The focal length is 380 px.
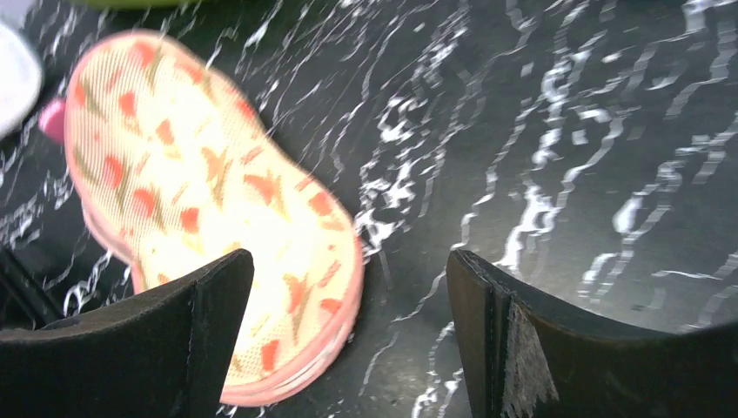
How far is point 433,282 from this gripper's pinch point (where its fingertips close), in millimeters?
146

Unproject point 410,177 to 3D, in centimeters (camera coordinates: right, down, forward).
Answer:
(3.3, -2.9, 30.4)

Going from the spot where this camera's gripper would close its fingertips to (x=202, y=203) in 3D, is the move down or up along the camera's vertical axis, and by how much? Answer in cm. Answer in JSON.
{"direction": "up", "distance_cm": 2.4}

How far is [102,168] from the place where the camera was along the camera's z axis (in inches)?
12.55

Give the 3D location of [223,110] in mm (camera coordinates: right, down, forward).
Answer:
(-120, -84, 308)

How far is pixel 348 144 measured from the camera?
32.7 cm

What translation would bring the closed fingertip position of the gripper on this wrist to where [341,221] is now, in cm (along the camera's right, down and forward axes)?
(-1.3, -1.1, 13.3)

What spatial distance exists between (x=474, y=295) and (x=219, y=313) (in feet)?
0.251

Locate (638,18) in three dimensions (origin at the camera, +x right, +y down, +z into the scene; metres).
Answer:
(0.202, -0.146, 0.281)

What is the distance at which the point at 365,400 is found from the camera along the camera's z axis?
0.901 ft

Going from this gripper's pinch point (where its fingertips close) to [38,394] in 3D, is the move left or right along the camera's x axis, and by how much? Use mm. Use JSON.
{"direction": "left", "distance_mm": 39}

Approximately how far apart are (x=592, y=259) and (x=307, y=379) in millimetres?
210

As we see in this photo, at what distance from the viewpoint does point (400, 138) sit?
0.314 m

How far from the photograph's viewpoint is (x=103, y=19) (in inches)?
18.45

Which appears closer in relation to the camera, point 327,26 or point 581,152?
point 581,152

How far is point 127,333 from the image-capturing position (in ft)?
0.226

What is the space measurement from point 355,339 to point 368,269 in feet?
0.176

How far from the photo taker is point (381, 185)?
0.309 meters

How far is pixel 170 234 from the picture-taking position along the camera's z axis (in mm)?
293

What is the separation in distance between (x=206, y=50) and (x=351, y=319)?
1.080 ft

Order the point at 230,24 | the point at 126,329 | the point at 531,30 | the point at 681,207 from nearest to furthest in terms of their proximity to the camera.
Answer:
the point at 126,329, the point at 681,207, the point at 531,30, the point at 230,24

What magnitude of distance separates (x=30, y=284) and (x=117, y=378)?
0.465m

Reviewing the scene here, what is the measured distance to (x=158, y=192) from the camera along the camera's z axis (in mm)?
302

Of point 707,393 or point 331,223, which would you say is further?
point 331,223

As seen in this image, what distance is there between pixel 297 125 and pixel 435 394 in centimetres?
25.0

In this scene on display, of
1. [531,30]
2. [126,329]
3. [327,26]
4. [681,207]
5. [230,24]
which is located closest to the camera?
[126,329]
